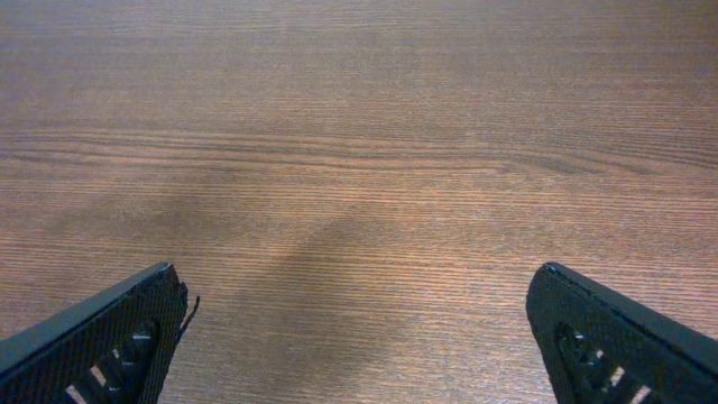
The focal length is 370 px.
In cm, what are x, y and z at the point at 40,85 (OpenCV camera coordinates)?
(-29.3, -10.7, 33.6)

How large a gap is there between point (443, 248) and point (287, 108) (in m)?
0.17

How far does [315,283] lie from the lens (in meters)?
0.22

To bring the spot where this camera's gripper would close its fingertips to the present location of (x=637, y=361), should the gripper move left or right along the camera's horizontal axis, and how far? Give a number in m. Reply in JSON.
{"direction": "right", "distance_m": 0.048}

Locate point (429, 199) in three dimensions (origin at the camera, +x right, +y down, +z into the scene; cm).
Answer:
(5.0, -0.1, 25.0)

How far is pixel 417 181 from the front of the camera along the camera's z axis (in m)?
0.26

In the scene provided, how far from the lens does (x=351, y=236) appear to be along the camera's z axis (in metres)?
0.24

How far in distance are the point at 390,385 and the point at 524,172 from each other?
16.9cm

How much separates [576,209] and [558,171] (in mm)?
32

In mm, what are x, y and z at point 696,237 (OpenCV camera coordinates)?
(212, 23, 225)

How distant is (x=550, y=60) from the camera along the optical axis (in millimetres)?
322

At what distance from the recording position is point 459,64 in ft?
1.06

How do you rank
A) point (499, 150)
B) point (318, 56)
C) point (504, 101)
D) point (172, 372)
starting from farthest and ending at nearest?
point (318, 56)
point (504, 101)
point (499, 150)
point (172, 372)

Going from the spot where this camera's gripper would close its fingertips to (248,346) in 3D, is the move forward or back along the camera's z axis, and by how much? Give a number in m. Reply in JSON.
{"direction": "forward", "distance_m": 0.108}

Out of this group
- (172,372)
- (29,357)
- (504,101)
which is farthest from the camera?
(504,101)

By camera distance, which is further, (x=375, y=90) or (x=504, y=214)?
(x=375, y=90)

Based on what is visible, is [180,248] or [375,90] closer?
[180,248]

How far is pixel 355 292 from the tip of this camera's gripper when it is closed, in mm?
123

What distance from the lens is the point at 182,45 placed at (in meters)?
0.36

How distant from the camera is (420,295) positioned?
21.3 centimetres

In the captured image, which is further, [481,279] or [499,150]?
[499,150]

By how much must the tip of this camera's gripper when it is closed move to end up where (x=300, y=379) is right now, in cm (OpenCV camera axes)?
(-2.9, 6.0, 9.7)

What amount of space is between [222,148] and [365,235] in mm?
134

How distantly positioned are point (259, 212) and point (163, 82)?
179mm

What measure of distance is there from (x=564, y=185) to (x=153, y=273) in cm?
25.5

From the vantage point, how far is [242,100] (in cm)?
31.1

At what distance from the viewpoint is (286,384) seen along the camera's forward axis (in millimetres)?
191
